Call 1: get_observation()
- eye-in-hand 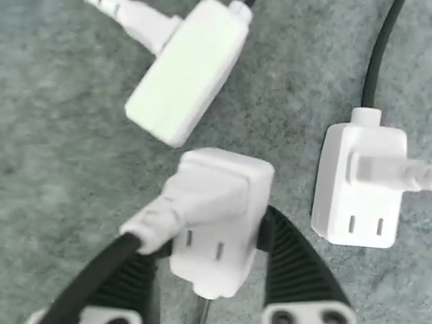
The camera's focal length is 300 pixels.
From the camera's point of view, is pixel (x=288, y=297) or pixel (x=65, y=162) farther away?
Pixel (x=65, y=162).
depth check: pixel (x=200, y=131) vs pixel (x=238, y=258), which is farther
Pixel (x=200, y=131).
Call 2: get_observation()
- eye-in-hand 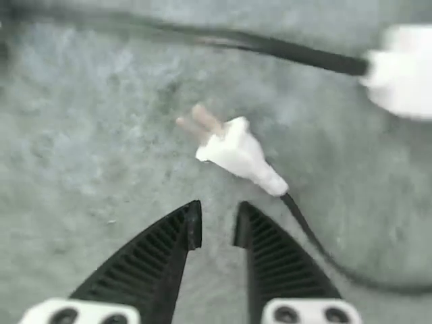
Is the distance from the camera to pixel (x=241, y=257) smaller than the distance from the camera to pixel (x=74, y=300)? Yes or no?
No.
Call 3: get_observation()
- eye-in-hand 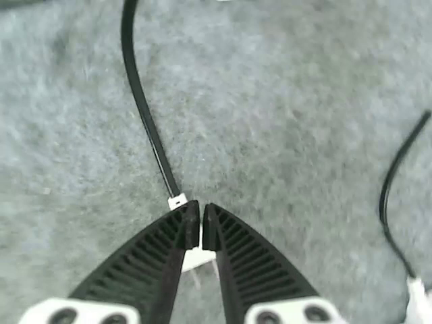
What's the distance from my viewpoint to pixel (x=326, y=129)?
7 inches.
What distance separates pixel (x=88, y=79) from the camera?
6 inches.
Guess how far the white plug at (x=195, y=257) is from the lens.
7 inches.
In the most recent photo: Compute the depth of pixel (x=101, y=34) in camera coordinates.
6 inches.
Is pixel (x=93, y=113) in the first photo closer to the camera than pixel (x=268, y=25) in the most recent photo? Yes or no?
Yes.
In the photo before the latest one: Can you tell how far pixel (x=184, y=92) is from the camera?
5 inches.
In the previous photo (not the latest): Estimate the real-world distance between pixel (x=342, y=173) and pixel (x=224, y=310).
4 inches.
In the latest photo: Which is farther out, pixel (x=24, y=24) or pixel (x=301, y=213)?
Pixel (x=301, y=213).
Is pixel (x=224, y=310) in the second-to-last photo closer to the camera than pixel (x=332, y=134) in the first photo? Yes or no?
No.
